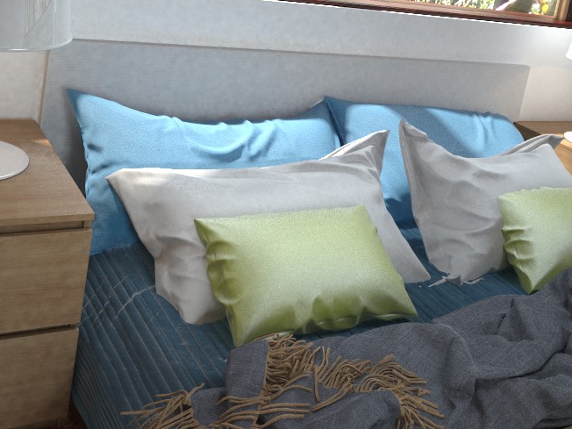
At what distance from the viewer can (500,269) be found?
2240 millimetres

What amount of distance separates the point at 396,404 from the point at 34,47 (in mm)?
989

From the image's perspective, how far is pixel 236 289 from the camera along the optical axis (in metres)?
1.71

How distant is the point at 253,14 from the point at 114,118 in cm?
60

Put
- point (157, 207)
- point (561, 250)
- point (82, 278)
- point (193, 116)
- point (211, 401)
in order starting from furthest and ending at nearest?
point (193, 116) → point (561, 250) → point (157, 207) → point (82, 278) → point (211, 401)

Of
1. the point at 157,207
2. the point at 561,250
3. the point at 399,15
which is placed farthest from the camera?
the point at 399,15

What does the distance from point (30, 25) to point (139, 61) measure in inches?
25.2

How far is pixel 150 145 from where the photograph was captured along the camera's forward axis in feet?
6.62

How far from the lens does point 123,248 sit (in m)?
2.01

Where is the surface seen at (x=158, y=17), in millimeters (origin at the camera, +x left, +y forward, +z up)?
(376, 2187, 569)

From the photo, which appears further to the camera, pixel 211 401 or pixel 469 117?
pixel 469 117

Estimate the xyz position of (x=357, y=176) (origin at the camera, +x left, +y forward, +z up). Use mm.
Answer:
(-195, 2112, 102)

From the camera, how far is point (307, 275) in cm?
174

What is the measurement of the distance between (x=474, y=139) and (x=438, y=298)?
833mm

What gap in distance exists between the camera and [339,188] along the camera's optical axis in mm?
2045

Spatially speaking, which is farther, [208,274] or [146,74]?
[146,74]

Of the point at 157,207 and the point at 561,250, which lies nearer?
the point at 157,207

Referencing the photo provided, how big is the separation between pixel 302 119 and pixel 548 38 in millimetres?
1266

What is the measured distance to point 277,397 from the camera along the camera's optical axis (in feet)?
4.87

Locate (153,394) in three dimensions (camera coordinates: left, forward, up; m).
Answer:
(0.25, 1.60, -0.34)

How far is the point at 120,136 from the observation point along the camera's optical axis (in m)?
2.00

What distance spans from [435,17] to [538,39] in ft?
1.85

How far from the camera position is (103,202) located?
6.44ft
